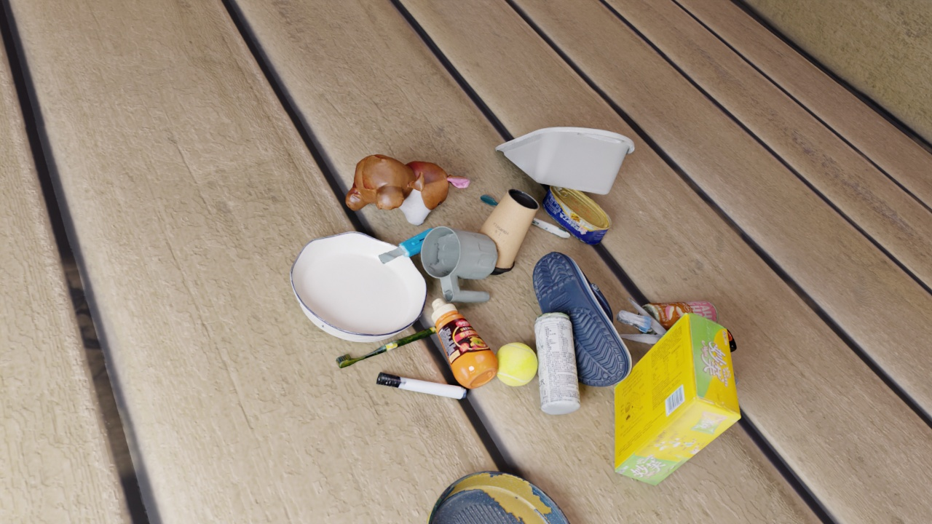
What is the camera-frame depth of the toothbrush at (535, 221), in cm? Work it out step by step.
Edges: (480, 196), (569, 237)
Real span across the line of sight ~ 19.2 cm
Apparent span = sqrt((569 - 480)**2 + (237 - 196)**2) = 98 px
Focal length ~ 670 px
Depth = focal length * real span / apparent span = 670 * 19.2 / 98 = 131.3 cm
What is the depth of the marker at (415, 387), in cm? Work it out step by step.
Edges: (376, 378), (466, 394)
Real span across the line of sight ~ 12.9 cm
Apparent span = sqrt((466 - 376)**2 + (394 - 378)**2) = 91 px
Depth = focal length * real span / apparent span = 670 * 12.9 / 91 = 95.0 cm
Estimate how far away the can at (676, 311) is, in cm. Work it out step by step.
Edges: (648, 313), (716, 310)
Real span across the line of sight ~ 12.4 cm
Apparent span = sqrt((716 - 648)**2 + (313 - 310)**2) = 68 px
Depth = focal length * real span / apparent span = 670 * 12.4 / 68 = 122.2 cm
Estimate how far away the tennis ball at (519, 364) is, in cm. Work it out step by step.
Edges: (517, 342), (517, 386)
Real span across the line of sight ~ 6.7 cm
Apparent span = 386 - 342 = 44 px
Depth = focal length * real span / apparent span = 670 * 6.7 / 44 = 102.0 cm
